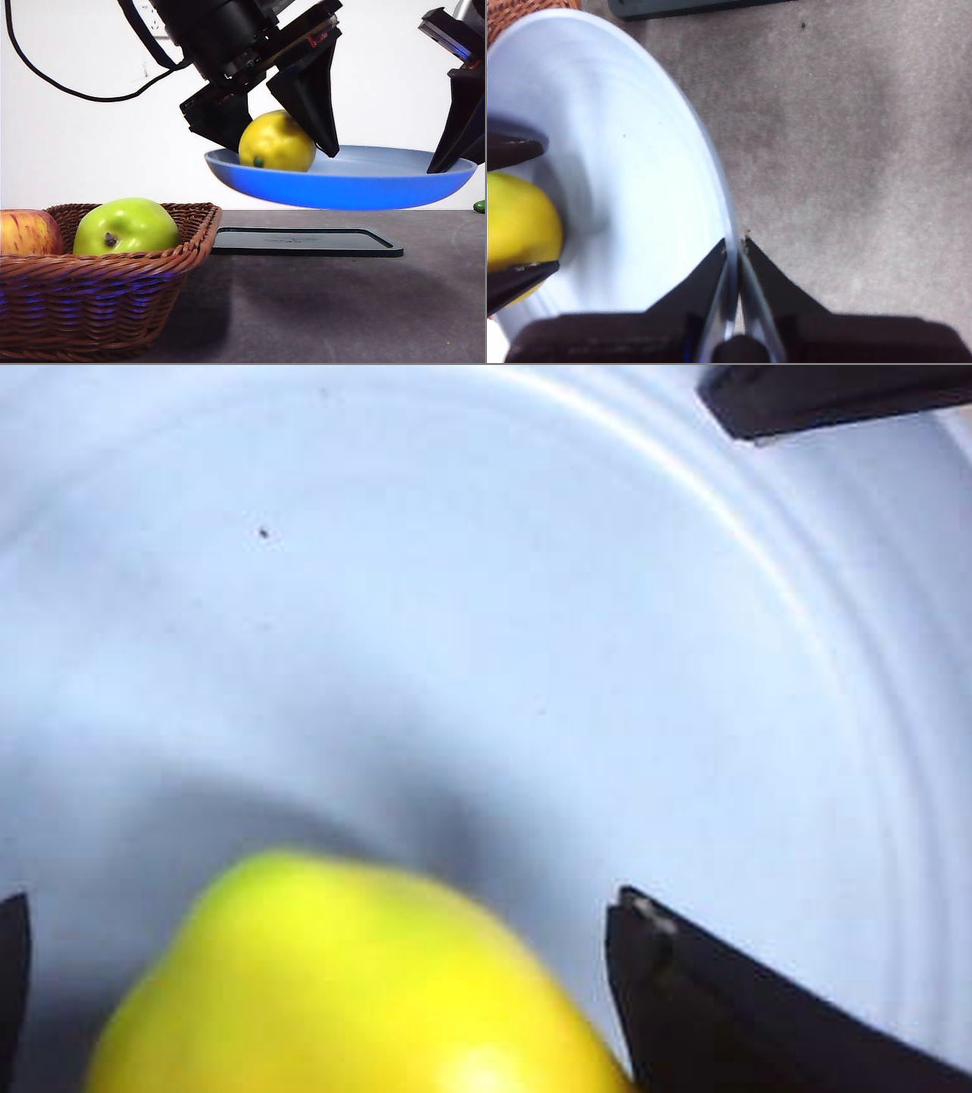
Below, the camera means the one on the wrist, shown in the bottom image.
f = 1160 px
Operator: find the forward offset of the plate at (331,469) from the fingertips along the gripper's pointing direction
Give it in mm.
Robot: 55 millimeters.
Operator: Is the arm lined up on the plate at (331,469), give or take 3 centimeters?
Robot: No.
